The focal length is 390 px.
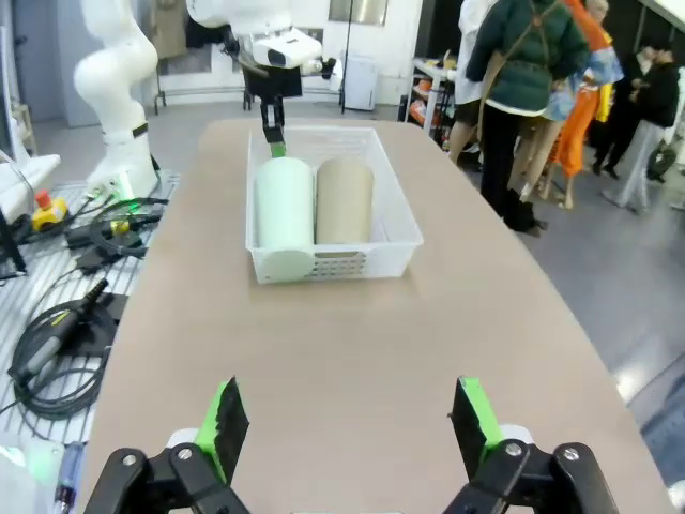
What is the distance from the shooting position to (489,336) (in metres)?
0.449

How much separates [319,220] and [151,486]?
433mm

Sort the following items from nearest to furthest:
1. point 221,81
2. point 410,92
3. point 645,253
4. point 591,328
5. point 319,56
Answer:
point 319,56 → point 591,328 → point 645,253 → point 410,92 → point 221,81

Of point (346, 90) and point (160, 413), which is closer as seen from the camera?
point (160, 413)

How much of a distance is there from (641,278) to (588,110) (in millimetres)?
1189

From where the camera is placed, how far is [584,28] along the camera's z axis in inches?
57.42

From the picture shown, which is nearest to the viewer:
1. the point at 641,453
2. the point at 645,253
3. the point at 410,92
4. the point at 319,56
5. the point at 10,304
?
the point at 641,453

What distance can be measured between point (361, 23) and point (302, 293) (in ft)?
12.913

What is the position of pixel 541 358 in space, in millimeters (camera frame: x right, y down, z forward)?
(239, 105, 425)

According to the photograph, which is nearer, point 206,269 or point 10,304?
point 206,269

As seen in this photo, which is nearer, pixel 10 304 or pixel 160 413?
pixel 160 413

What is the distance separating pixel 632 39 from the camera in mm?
3529

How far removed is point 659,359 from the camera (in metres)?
1.531

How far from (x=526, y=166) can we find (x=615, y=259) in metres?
0.902

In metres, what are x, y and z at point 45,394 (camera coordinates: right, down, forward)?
(-0.466, 0.191, 0.456)

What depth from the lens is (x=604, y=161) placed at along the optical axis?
3.407m

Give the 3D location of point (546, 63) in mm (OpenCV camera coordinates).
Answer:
(1004, -1034, 1561)

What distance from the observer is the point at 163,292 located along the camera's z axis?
0.457 m

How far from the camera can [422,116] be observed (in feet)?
9.806

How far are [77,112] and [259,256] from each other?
13.842 feet

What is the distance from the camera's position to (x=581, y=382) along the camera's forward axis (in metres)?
0.397

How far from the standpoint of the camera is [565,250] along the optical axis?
7.202 ft

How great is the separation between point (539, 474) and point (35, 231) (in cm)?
101.2
